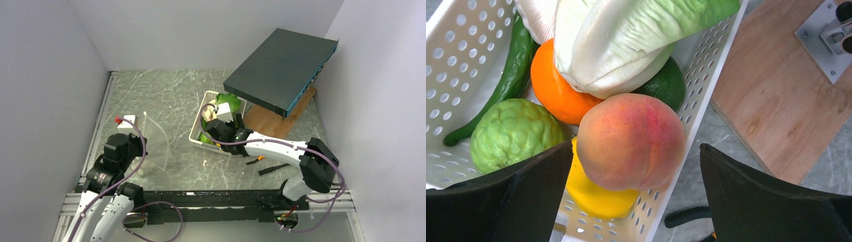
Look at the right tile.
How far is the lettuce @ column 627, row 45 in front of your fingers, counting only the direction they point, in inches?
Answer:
1.7
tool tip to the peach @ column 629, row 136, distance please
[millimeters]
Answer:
15
